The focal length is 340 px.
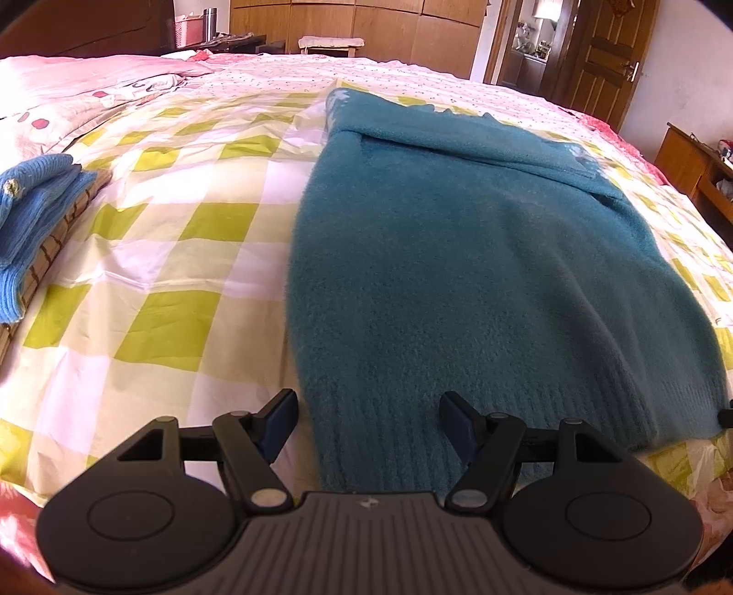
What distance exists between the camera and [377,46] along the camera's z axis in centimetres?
164.3

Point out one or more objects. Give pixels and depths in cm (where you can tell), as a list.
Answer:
- brown woven mat (60, 229)
- folded light-blue knitted garment (32, 220)
- fuzzy teal knitted sweater (481, 275): 21.4 cm

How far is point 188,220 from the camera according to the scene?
240 mm

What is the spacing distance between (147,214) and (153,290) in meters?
0.103

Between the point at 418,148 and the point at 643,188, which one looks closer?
the point at 418,148

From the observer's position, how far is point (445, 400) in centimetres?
13.1

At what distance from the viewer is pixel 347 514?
5.6 cm

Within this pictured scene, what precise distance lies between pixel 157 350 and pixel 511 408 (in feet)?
0.620

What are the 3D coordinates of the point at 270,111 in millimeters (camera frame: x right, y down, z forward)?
(-139, -293, 405)

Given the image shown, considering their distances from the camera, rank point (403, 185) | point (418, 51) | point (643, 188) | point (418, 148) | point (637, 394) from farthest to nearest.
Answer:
point (418, 51)
point (643, 188)
point (418, 148)
point (403, 185)
point (637, 394)

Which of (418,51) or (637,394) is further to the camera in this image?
(418,51)

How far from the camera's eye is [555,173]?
34.1cm

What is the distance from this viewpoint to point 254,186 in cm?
27.1

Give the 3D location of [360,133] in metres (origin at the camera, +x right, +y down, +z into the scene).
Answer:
(-0.009, -0.186, 0.309)

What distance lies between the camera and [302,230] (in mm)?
208

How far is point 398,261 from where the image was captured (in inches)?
8.21

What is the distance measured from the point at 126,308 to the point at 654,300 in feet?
1.361

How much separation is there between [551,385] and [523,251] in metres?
0.113
